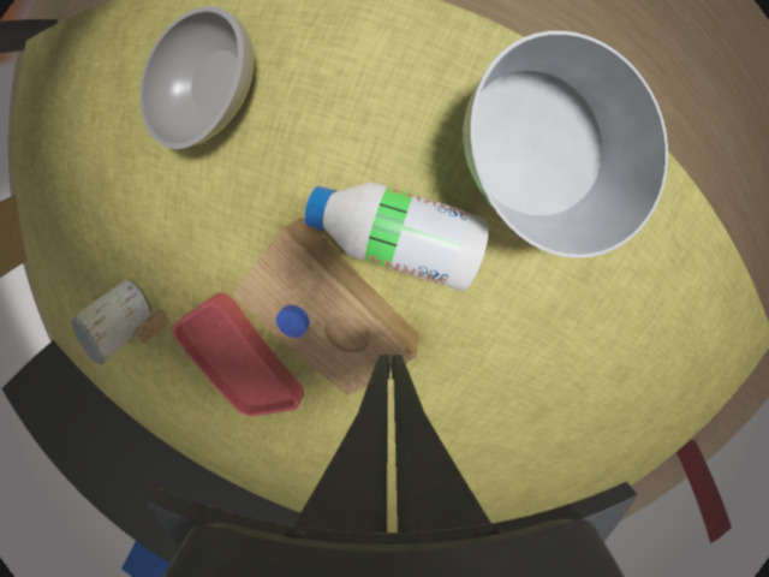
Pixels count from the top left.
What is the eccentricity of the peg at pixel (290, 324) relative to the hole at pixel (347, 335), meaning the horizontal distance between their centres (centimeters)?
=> 4.7 centimetres
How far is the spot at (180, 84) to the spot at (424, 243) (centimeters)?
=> 26.5 centimetres
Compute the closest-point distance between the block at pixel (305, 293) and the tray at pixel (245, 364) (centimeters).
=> 4.2 centimetres
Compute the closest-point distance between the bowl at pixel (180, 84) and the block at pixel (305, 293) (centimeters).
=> 9.5 centimetres
